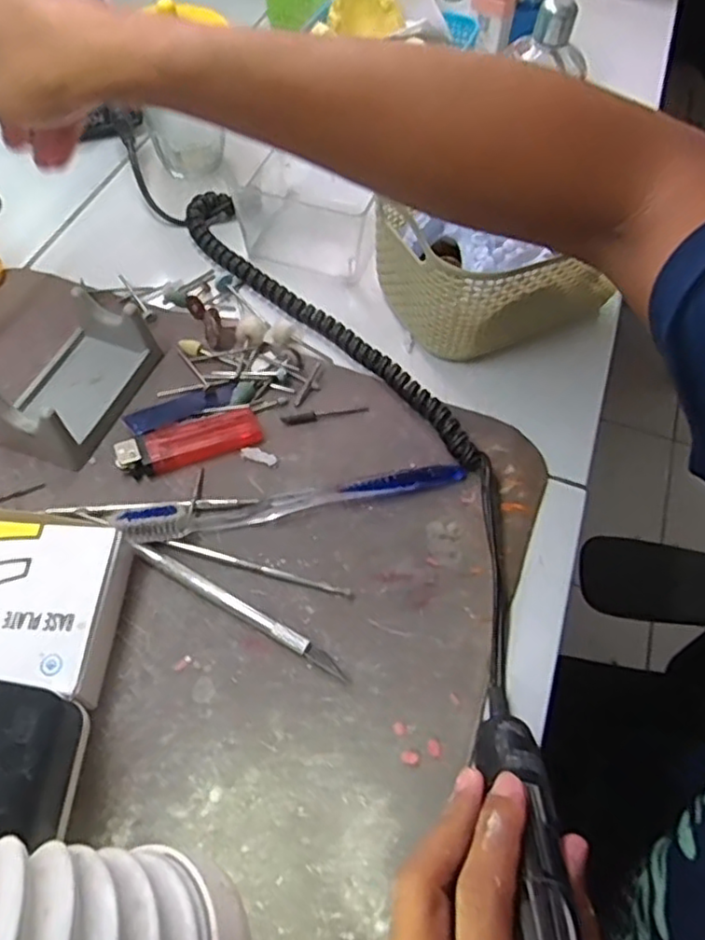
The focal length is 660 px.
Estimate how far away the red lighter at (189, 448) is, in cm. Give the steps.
Edges: (116, 465), (259, 421)
True size across the line of sight ≈ 8.5 cm
Apparent size = √((259 − 116)² + (465 − 421)²) = 150 px
Distance = focal length × true size / apparent size = 660 × 8.5 / 150 = 37.4 cm
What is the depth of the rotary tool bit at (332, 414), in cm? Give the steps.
Edges: (282, 422), (366, 406)
True size across the line of sight ≈ 5.1 cm
Apparent size = √((366 − 282)² + (422 − 406)²) = 86 px
Distance = focal length × true size / apparent size = 660 × 5.1 / 86 = 39.1 cm
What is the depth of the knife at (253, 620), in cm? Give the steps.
Edges: (131, 544), (343, 671)
True size across the line of sight ≈ 12.2 cm
Apparent size = √((343 − 131)² + (671 − 544)²) = 247 px
Distance = focal length × true size / apparent size = 660 × 12.2 / 247 = 32.6 cm
